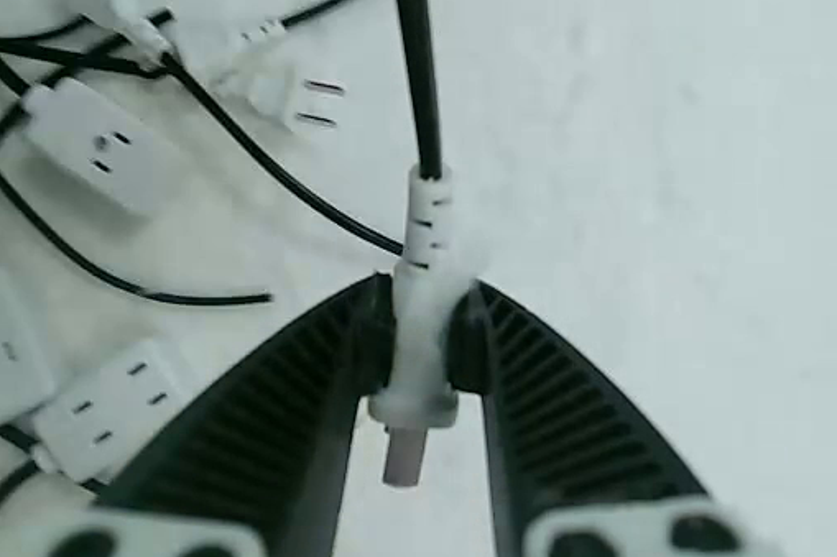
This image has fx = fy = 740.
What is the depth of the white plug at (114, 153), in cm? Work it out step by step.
Actual size ≈ 6.1 cm
Edges: (28, 94), (172, 193)
Size in the image = √((172 - 28)² + (193 - 94)²) = 175 px
Depth = focal length × actual size / size in the image = 740 × 6.1 / 175 = 25.8 cm
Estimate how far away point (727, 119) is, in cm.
28.2
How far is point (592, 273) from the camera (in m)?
0.275
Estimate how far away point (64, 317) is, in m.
0.265
